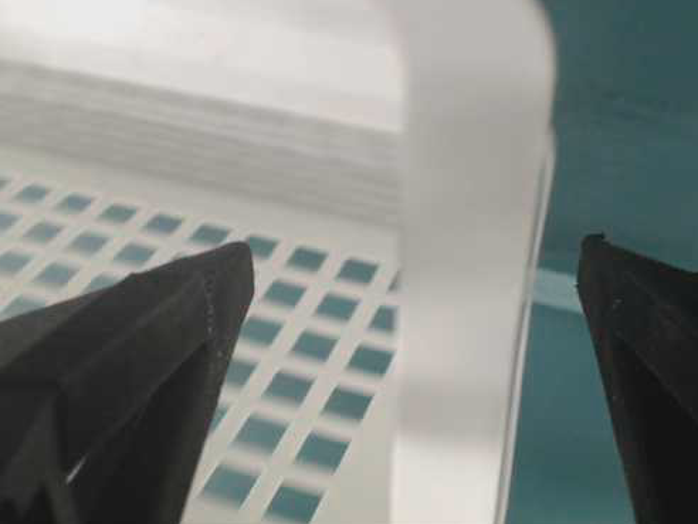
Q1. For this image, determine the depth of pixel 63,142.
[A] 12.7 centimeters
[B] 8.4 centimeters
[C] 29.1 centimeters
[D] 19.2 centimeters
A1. [C] 29.1 centimeters

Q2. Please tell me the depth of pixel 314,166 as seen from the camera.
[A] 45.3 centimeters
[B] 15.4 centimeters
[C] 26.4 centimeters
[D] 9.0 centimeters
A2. [C] 26.4 centimeters

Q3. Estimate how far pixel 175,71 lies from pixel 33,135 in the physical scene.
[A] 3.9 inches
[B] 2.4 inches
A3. [B] 2.4 inches

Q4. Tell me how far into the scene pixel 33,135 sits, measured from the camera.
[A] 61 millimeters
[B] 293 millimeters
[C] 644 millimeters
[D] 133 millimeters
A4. [B] 293 millimeters

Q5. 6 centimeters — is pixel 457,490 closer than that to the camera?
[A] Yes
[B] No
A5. [B] No

